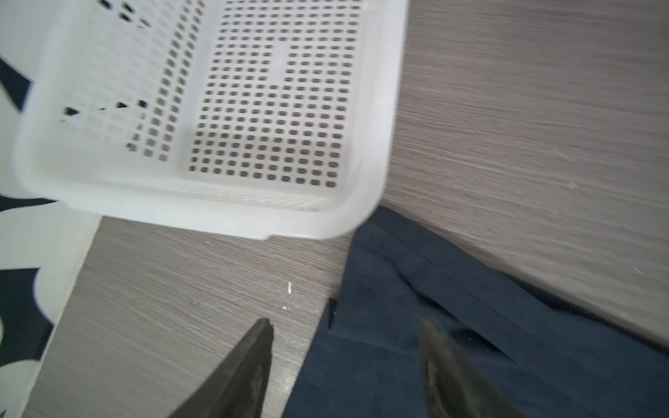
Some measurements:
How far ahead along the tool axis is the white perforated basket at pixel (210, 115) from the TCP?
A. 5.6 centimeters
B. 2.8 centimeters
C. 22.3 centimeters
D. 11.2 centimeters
C.
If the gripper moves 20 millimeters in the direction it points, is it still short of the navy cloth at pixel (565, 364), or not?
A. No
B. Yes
B.
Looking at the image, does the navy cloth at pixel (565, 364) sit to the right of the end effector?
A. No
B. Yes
B.
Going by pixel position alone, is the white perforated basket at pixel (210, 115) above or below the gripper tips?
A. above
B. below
A.
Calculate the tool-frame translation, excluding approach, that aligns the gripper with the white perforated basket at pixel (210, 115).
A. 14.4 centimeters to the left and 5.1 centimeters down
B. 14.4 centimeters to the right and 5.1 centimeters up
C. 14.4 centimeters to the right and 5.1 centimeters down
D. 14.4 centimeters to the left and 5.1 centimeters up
D.
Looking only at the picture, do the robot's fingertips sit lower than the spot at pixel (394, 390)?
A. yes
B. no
B.
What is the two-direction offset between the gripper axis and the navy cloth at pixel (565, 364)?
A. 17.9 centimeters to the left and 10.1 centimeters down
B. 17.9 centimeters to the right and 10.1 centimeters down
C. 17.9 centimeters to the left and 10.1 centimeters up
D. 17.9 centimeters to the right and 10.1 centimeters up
B.
